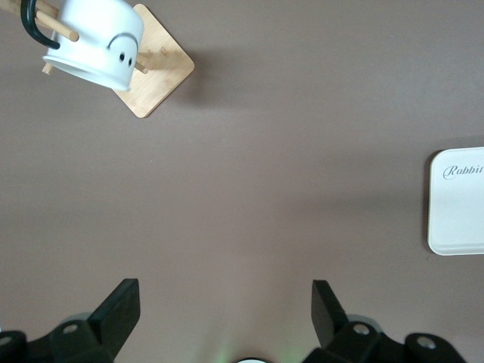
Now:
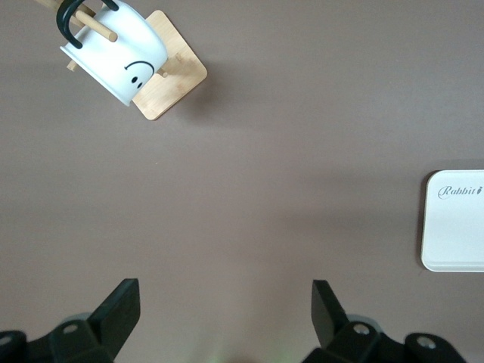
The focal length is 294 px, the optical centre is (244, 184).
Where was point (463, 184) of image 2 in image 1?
[470, 162]
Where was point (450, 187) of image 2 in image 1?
[455, 167]
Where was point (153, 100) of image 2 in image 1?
[142, 98]
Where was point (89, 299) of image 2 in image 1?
[96, 298]
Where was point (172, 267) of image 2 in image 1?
[174, 263]
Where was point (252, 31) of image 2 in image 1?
[237, 17]
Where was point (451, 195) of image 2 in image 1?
[457, 175]
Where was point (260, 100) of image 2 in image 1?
[250, 89]
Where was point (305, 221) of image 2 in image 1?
[304, 210]
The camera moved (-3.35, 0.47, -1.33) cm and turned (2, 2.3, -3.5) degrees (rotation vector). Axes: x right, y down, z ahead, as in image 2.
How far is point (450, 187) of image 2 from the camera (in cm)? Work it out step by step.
In image 1: (455, 167)
Lens distortion: small
With the camera's turn undone = (455, 167) rotated by (-2, -2.3, 3.5) degrees = (438, 190)
Parallax in x = 438 - 450 = -12 px
Pixels from centre = 438 - 244 = 194 px
Depth = (focal length × move right - pixels from centre × move ahead) / parallax = (294 × (-3.35) - 194 × (-1.33)) / (-12) = (-984.9 - (-258.02)) / (-12) = -726.88 / (-12) = 60.6 cm
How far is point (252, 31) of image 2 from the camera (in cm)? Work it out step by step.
In image 1: (237, 17)
Lens distortion: small
With the camera's turn undone = (237, 17) rotated by (-2, -2.3, 3.5) degrees = (235, 30)
Parallax in x = 235 - 252 = -17 px
Pixels from centre = 235 - 244 = -9 px
Depth = (focal length × move right - pixels from centre × move ahead) / parallax = (294 × (-3.35) - (-9) × (-1.33)) / (-17) = (-984.9 - 11.97) / (-17) = -996.87 / (-17) = 58.6 cm
